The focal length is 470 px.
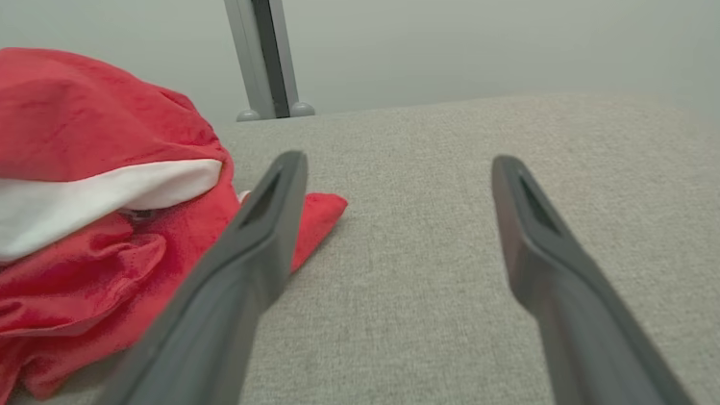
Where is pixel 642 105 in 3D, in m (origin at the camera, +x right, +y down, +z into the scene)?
(0.251, -0.085, 0.391)

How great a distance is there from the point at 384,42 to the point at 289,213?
2.087 feet

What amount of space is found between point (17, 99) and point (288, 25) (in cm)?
52.3

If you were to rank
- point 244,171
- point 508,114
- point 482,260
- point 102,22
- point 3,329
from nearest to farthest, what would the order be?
1. point 3,329
2. point 482,260
3. point 244,171
4. point 508,114
5. point 102,22

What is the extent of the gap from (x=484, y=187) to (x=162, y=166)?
0.614ft

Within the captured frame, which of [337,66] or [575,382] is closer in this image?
[575,382]

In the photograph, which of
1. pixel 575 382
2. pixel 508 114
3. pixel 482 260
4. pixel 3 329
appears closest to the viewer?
pixel 575 382

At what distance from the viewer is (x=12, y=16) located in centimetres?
64.7

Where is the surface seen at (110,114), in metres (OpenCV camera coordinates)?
(-0.112, -0.040, 0.218)

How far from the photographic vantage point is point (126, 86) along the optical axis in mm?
255

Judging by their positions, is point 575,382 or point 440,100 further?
point 440,100

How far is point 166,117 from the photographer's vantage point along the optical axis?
0.270m

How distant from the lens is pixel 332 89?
72.6 cm

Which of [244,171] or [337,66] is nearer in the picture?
[244,171]

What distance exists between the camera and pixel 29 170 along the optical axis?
194 millimetres

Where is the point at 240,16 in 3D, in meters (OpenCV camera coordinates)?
(-0.169, -0.262, 0.658)

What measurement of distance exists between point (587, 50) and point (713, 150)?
0.424m

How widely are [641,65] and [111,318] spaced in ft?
2.573

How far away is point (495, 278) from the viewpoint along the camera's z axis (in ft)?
0.782

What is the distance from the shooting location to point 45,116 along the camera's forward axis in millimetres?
198

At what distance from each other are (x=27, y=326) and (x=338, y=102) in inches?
23.10

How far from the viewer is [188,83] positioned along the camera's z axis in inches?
27.81

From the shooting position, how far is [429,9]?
0.651 metres
